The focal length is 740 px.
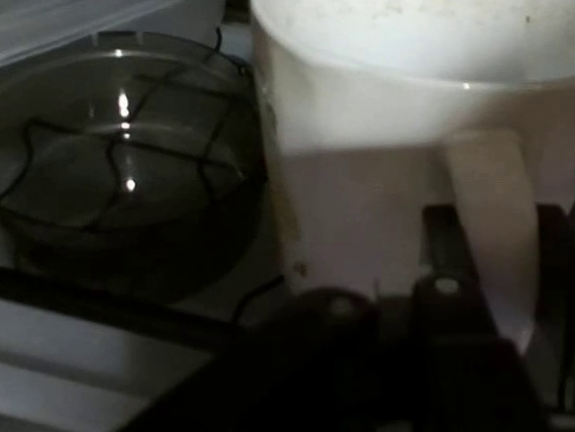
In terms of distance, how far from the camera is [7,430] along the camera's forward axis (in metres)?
0.276

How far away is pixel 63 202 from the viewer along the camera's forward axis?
0.287 m

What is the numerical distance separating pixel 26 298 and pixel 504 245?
0.477 ft

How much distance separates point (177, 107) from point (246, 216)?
8.2 cm

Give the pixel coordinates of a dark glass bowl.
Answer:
[106,150]

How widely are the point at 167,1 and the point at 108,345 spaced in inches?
5.05

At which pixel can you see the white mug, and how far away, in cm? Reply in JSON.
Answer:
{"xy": [361, 179], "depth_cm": 17.2}

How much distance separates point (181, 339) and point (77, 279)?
4.4 centimetres

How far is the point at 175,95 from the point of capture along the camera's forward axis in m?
0.311

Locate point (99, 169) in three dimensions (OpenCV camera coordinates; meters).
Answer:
(-0.073, -0.019, 0.300)

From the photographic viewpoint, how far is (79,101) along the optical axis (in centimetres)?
29.9

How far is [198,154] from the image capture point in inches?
12.12

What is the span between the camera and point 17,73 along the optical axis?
274 millimetres

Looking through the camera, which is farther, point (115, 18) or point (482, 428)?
point (115, 18)

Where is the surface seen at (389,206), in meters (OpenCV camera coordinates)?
(0.024, -0.002, 0.174)

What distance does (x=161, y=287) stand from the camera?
24.7 cm

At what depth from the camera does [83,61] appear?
11.31 inches

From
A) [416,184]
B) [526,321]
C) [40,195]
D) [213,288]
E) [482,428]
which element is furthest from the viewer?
[40,195]

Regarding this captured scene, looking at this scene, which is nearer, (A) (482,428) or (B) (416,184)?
(A) (482,428)
